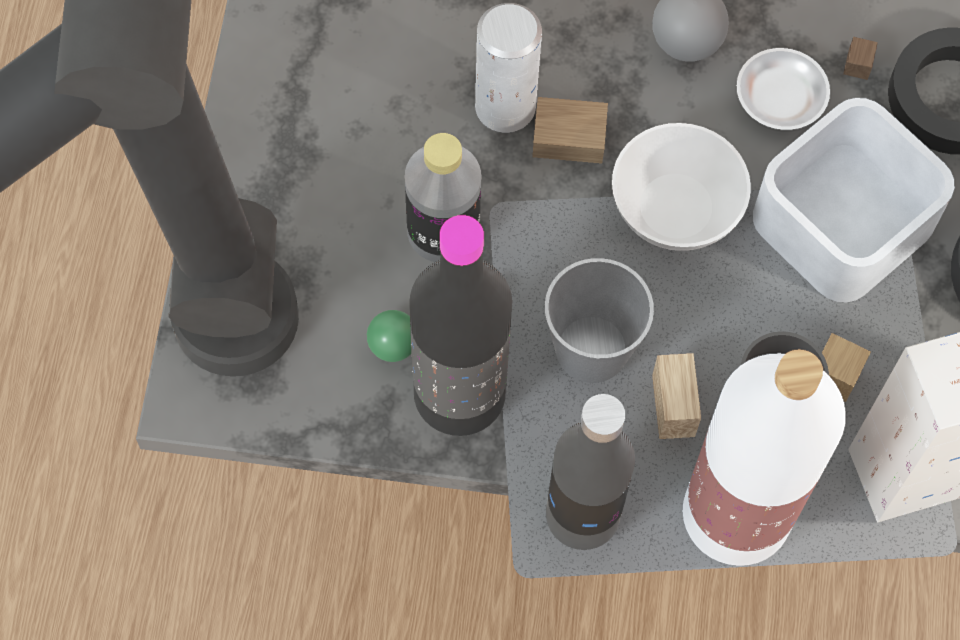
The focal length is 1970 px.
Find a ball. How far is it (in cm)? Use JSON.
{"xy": [690, 27], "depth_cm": 169.5}
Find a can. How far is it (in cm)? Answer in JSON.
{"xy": [507, 67], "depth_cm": 161.2}
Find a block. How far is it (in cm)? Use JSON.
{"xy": [860, 58], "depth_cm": 172.9}
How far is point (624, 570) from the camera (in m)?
1.566
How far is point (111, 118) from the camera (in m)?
1.240
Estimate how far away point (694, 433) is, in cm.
160.3
